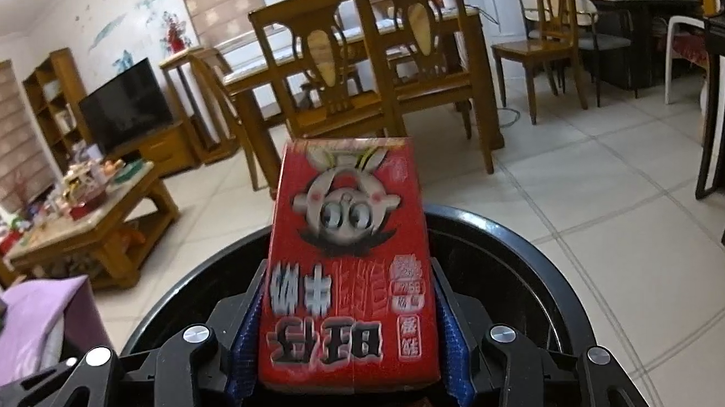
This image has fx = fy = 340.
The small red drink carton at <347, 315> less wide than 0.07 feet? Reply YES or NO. NO
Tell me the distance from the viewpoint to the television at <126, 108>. 10 feet
